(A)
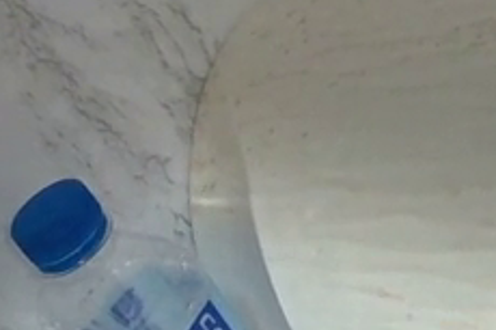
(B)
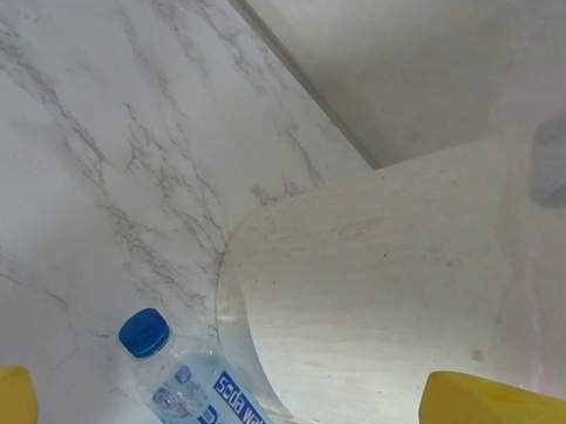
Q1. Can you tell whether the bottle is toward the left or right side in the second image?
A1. left

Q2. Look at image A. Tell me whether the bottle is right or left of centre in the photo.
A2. left

